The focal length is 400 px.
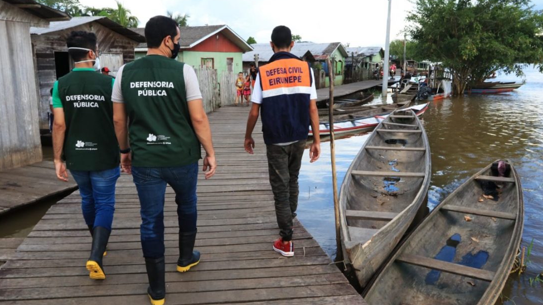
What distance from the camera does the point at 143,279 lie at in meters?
3.31

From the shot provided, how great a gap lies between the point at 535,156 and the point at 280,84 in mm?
11697

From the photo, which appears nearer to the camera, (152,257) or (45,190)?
(152,257)

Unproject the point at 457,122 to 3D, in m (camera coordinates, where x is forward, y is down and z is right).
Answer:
(18.86, -1.44, 8.81)

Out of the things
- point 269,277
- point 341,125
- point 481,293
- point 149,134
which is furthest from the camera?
point 341,125

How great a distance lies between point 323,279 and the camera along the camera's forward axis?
339 centimetres

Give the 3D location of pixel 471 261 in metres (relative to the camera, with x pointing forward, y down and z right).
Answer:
(4.95, 1.36, 2.48)

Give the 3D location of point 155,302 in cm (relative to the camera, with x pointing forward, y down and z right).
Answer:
(294, 110, -85)

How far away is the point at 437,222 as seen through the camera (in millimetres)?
5558

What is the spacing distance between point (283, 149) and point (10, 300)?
2421 mm

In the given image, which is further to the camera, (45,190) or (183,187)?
(45,190)

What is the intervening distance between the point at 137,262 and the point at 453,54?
30208mm

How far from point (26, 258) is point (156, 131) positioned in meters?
2.09

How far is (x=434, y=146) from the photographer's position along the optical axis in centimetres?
1376

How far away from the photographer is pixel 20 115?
7477 millimetres

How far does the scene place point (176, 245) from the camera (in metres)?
3.98

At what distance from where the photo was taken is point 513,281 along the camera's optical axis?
5288 millimetres

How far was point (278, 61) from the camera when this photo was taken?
3415 millimetres

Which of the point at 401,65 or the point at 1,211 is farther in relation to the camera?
the point at 401,65

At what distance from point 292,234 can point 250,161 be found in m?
3.69

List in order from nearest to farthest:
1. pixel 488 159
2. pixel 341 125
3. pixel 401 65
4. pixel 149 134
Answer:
pixel 149 134
pixel 488 159
pixel 341 125
pixel 401 65

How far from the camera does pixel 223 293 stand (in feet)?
10.3

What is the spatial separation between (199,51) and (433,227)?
50.0 feet
